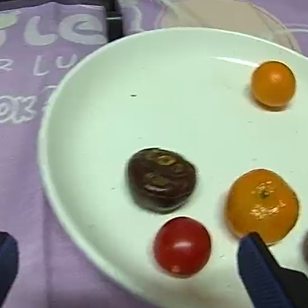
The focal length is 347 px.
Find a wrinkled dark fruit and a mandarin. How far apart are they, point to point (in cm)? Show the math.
Wrinkled dark fruit: pixel (161, 180), depth ≈ 18.9 cm
Mandarin: pixel (263, 205), depth ≈ 17.0 cm
Difference across the image ≈ 5.4 cm
Depth difference = 18.9 − 17.0 = 1.9 cm
Straight-line distance = √(difference across the image² + depth difference²) = √(5.4² + 1.9²) = 5.7 cm
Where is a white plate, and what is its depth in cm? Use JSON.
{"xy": [183, 103], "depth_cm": 27.1}
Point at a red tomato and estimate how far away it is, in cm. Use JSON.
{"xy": [182, 246], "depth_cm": 16.0}
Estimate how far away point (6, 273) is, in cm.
9.8
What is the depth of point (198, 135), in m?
0.249
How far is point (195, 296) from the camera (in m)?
0.157
